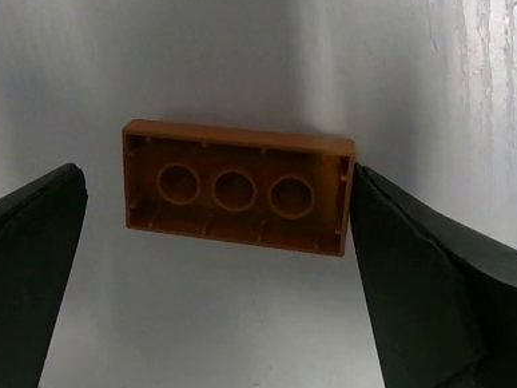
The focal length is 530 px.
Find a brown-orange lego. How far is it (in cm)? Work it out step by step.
Pixel: (235, 185)
Edges: (125, 173), (348, 198)
Apparent size = √((348 - 125)² + (198 - 173)²) = 224 px
Real size ≈ 6.4 cm
Depth = focal length × real size / apparent size = 530 × 6.4 / 224 = 15.1 cm
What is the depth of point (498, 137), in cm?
13.7
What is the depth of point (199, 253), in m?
0.167
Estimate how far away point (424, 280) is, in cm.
9.3
